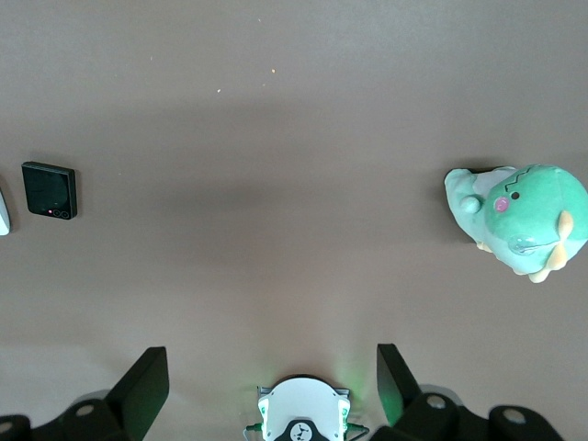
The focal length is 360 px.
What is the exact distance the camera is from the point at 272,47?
1.526 ft

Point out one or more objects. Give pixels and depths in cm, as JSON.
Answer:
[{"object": "phone", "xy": [50, 190], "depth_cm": 54.7}]

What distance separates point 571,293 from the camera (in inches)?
23.69

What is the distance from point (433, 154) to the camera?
0.514 meters

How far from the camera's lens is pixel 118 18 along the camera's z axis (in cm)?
45.9

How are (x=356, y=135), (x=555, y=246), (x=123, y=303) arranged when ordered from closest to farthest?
(x=555, y=246) < (x=356, y=135) < (x=123, y=303)

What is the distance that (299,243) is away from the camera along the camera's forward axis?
0.585 meters

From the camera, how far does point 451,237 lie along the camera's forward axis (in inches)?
22.35

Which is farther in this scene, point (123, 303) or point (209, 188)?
point (123, 303)

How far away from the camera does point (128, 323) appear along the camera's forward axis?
2.212ft

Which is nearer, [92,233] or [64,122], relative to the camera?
[64,122]

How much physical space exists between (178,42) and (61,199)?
1.008 feet

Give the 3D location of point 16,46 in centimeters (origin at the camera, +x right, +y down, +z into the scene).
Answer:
(-37.8, -23.8, 47.9)

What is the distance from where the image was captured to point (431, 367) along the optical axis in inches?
26.93

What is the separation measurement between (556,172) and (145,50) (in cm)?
51.8

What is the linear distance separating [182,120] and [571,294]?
2.285ft

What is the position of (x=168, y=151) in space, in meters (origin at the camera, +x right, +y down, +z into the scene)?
(-0.191, -0.106, 0.530)

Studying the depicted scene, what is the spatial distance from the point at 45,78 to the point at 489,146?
25.01 inches
